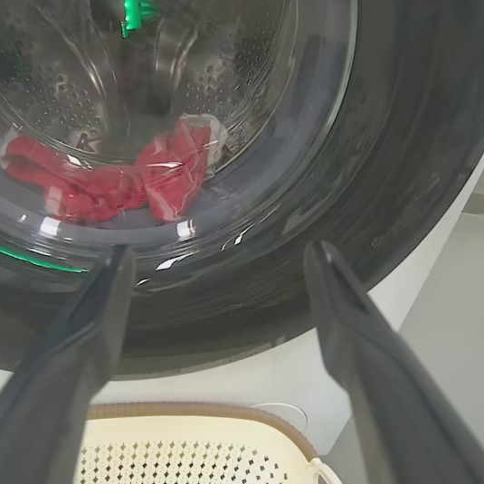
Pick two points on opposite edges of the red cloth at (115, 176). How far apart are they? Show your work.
Physical span ≈ 14.3 cm
Opposite edges: (37, 185), (208, 167)
Span in pixels = √((208 - 37)² + (185 - 167)²) = 172 px
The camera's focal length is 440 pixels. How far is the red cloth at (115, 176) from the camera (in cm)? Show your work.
Distance = focal length · physical span / span in pixels = 440 · 14.3 / 172 = 36.6 cm
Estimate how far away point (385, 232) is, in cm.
30.3
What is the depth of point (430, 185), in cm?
28.7
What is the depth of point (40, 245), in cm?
32.8
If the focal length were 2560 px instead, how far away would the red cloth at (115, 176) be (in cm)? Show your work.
Distance = focal length · physical span / span in pixels = 2560 · 14.3 / 172 = 212.8 cm
